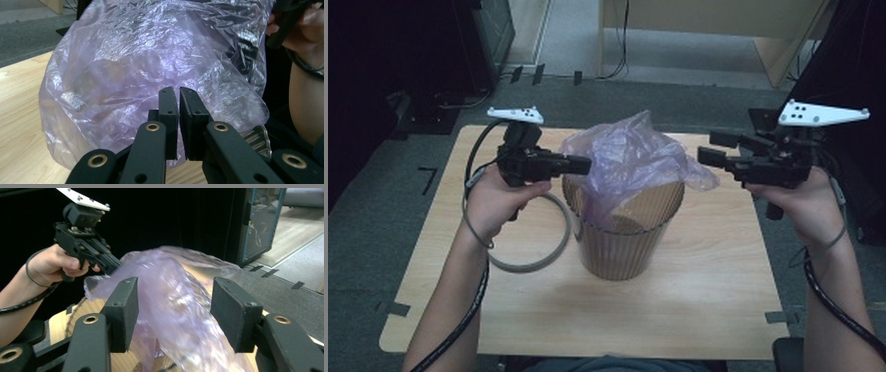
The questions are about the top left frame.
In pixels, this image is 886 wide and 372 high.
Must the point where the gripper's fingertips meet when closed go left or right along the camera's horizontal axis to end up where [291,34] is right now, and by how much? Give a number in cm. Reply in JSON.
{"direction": "right", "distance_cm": 19.8}

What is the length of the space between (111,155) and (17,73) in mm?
462

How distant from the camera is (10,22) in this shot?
1.37 m

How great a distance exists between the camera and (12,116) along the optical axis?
32.1cm

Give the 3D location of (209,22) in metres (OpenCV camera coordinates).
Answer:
(0.048, -0.070, 0.167)

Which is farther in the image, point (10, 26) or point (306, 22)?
point (10, 26)

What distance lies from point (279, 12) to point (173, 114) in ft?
0.86

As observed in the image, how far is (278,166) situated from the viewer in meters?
0.05

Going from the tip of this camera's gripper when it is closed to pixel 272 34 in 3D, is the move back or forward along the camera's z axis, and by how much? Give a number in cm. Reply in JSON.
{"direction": "forward", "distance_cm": 15.6}

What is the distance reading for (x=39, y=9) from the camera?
64.55 inches

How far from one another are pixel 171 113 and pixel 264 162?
4.0 cm

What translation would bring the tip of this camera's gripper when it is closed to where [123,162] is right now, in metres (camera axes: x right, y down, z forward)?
(-0.024, 0.019, -0.051)

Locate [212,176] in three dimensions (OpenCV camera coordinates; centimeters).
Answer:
(2.1, 3.5, 6.8)

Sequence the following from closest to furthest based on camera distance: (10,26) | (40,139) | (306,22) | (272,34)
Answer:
(306,22)
(272,34)
(40,139)
(10,26)

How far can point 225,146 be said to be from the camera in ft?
0.19

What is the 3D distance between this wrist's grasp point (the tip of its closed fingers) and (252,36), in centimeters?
11.6

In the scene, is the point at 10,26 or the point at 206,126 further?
the point at 10,26

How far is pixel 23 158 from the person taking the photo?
0.936 feet

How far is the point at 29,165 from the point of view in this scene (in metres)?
0.28

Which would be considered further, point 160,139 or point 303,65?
point 303,65

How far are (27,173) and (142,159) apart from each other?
33.1 centimetres

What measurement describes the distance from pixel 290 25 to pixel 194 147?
0.27 metres

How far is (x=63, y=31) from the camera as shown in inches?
60.71

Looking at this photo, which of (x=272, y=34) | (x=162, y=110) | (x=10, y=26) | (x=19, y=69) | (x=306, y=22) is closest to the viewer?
(x=162, y=110)

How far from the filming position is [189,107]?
8.2 centimetres

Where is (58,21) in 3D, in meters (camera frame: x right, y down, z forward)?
(-1.028, -0.703, 1.633)

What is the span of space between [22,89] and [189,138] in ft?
1.42
